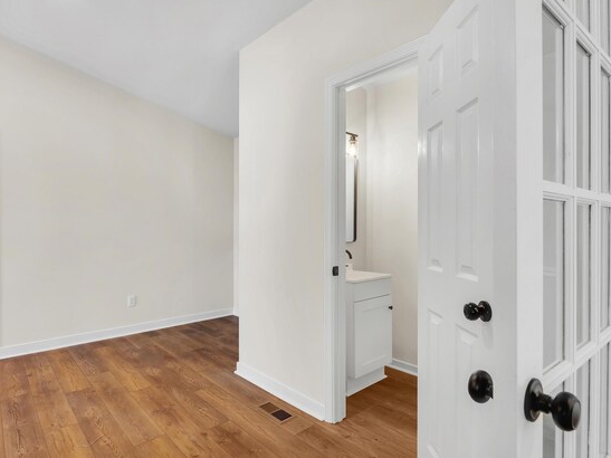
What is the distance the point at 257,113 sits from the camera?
2758 mm

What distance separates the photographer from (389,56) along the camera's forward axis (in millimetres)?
1849

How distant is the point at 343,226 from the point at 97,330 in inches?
122

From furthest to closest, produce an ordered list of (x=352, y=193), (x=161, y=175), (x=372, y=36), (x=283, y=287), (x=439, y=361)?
1. (x=161, y=175)
2. (x=352, y=193)
3. (x=283, y=287)
4. (x=372, y=36)
5. (x=439, y=361)

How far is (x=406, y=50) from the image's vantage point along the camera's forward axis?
1775 mm

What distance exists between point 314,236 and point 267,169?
2.36 ft

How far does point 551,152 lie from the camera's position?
0.78m

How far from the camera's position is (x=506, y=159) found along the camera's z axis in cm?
69

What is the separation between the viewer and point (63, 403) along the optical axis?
2347 millimetres

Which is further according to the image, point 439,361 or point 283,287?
point 283,287

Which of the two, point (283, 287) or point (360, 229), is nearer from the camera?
point (283, 287)

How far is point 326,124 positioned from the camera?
2.19m

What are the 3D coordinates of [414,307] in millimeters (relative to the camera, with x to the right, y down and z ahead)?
(930, 673, 3011)

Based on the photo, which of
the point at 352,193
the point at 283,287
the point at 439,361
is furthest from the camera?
the point at 352,193

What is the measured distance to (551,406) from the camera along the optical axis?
646 millimetres

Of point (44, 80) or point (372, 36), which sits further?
point (44, 80)

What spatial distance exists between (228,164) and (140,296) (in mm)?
2044

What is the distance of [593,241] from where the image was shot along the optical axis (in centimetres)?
94

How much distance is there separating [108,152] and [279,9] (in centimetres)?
248

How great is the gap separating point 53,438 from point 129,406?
1.51 ft

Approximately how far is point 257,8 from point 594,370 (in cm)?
266

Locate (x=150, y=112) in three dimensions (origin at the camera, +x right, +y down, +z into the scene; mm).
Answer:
(-1844, -1383, 4030)

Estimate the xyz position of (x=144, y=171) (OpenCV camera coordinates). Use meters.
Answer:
(-1.90, -0.68, 4.00)
